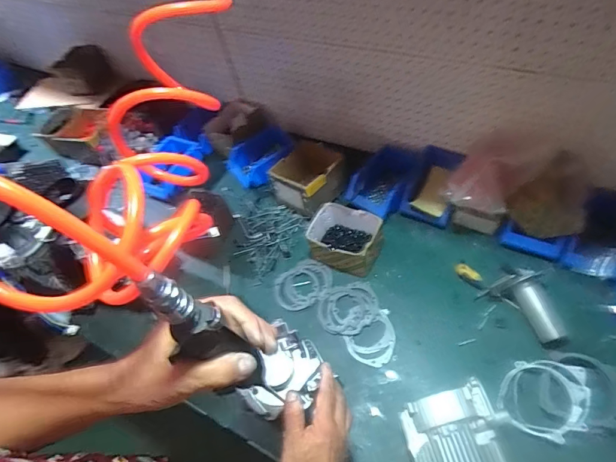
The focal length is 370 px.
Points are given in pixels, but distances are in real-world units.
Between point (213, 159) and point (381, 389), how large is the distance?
0.82 metres

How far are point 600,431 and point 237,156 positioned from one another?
1.00 meters

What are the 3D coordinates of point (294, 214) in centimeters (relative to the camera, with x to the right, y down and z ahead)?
(-3.1, -4.2, 96.8)

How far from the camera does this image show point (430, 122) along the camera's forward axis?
87.7 centimetres

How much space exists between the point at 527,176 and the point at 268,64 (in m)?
0.70

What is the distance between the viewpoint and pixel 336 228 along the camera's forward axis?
2.957 ft

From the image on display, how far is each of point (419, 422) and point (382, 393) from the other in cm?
13.4

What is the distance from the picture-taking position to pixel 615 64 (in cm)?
57.2

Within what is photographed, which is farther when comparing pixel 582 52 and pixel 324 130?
pixel 324 130

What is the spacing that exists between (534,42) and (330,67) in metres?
0.45

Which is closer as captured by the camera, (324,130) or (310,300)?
(310,300)

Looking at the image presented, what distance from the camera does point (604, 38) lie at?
55.1 centimetres

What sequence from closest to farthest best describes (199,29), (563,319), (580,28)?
1. (580,28)
2. (563,319)
3. (199,29)

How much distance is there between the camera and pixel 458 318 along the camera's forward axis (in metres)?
0.74

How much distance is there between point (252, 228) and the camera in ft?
3.23

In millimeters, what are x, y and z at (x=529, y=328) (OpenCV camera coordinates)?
(431, 189, 689)

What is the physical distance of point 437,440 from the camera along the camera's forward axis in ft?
1.78

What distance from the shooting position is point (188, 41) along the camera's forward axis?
3.569 ft

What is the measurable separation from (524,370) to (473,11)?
64.7 cm

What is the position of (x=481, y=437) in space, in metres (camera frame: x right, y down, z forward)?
(0.272, 0.322, 0.560)

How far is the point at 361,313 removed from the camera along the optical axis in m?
0.79

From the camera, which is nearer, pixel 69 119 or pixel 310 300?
pixel 310 300

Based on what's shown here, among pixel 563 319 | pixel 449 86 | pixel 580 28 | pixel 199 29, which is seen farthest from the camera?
pixel 199 29
